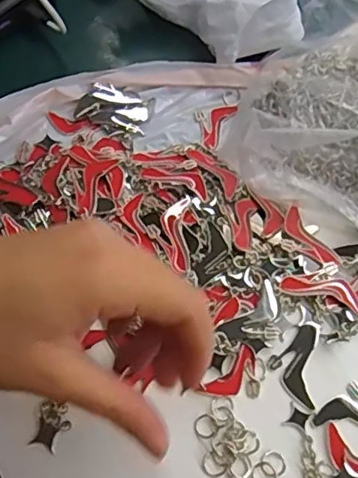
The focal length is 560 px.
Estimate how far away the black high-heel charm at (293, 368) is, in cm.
31.2
